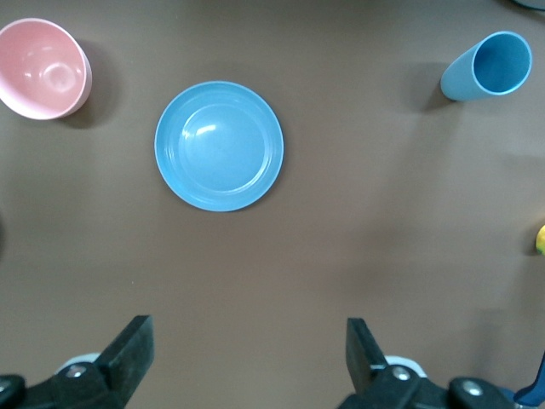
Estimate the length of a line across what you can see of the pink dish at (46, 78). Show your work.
Physical span ≈ 13.5 cm
Edge pixels: (45, 20), (45, 118)
Apparent span = 118 - 20 = 98 px
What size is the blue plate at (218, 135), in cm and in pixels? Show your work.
Physical span ≈ 20.0 cm
Edge pixels: (219, 82), (219, 210)
Apparent span = 210 - 82 = 128 px
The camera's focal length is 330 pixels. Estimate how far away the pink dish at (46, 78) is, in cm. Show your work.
Depth = focal length * physical span / apparent span = 330 * 13.5 / 98 = 45.5 cm
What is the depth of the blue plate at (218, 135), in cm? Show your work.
Depth = focal length * physical span / apparent span = 330 * 20.0 / 128 = 51.6 cm
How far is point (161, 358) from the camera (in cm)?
58.1
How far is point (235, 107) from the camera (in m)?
0.52
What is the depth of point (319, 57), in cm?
51.8
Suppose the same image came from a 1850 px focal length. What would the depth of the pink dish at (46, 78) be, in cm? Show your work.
Depth = focal length * physical span / apparent span = 1850 * 13.5 / 98 = 254.8 cm
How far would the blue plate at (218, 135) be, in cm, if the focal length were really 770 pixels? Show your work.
Depth = focal length * physical span / apparent span = 770 * 20.0 / 128 = 120.3 cm
